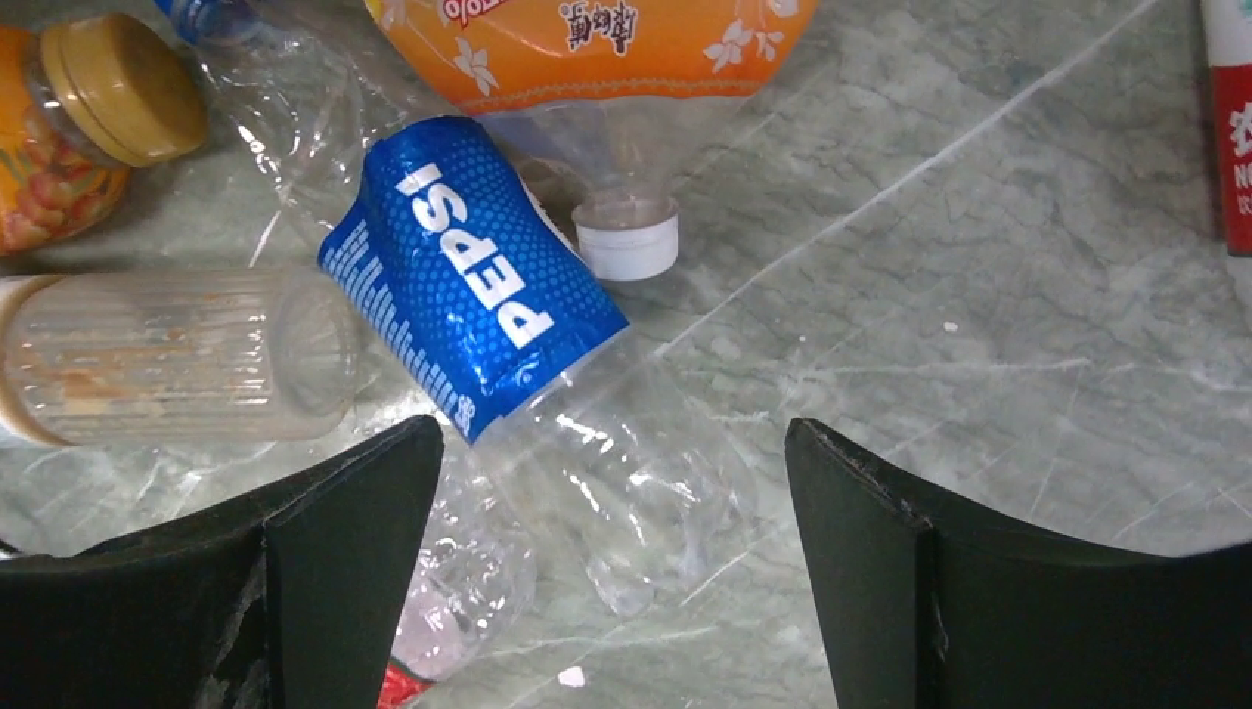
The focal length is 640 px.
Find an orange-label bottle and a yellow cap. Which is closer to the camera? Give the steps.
Orange-label bottle: at (510, 55), depth ≈ 13.9 cm
Yellow cap: at (118, 77), depth ≈ 17.3 cm
Compare the depths: 13.9 < 17.3
Answer: orange-label bottle
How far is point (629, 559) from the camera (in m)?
0.226
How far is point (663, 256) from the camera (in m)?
0.187
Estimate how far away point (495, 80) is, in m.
0.143
